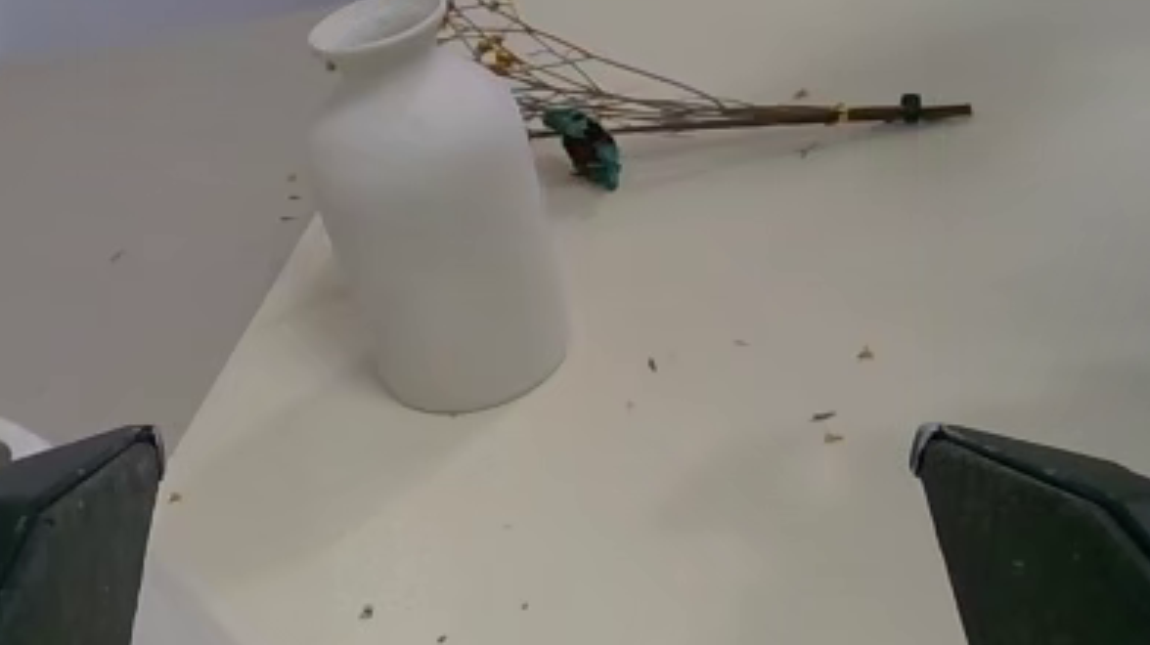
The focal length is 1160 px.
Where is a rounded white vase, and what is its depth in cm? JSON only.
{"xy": [429, 192], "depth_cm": 38.0}
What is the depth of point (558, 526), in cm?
37.2
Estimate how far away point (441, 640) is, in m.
0.348
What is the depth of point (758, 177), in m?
0.499
